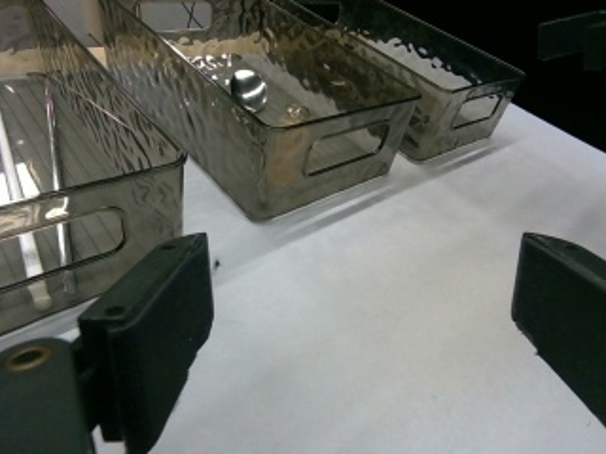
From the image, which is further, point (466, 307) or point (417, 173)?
point (417, 173)

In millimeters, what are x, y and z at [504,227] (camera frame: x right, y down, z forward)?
(174, 1, 341)

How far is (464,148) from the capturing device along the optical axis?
43.6 centimetres

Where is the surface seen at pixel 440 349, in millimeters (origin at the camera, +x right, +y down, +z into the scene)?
(82, 73, 240)

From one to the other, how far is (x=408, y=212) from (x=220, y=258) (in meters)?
0.158

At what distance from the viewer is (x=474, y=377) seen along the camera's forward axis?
22.9cm

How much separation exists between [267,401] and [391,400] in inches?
2.52

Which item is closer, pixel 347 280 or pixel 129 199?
pixel 129 199

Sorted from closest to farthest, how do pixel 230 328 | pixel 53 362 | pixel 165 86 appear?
pixel 53 362, pixel 230 328, pixel 165 86

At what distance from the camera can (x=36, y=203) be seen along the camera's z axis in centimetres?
16.8

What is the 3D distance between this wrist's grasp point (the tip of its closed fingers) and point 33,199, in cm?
13.5

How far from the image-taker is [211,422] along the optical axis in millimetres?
190

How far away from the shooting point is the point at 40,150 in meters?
0.303

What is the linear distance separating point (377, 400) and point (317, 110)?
0.296 m

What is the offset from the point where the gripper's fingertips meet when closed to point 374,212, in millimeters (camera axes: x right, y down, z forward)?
(39, -19, 212)

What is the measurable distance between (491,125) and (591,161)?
151 millimetres

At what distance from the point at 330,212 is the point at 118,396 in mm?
258

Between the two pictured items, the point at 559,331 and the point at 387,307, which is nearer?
the point at 559,331

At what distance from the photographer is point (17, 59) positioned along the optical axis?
36.1 cm

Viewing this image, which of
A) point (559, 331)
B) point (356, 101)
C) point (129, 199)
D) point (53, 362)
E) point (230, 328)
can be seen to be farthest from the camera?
point (356, 101)

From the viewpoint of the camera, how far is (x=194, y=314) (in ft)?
0.276

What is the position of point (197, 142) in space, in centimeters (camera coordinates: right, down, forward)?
(-7.8, -6.3, 31.3)

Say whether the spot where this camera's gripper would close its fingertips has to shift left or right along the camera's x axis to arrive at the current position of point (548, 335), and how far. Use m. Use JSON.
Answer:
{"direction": "right", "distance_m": 0.034}

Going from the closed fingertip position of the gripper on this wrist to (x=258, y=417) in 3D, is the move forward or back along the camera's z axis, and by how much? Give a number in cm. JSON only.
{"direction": "forward", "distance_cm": 8.2}

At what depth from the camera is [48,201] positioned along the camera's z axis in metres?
0.170

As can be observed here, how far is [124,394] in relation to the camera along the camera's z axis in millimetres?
65

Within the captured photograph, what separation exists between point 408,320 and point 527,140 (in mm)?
352
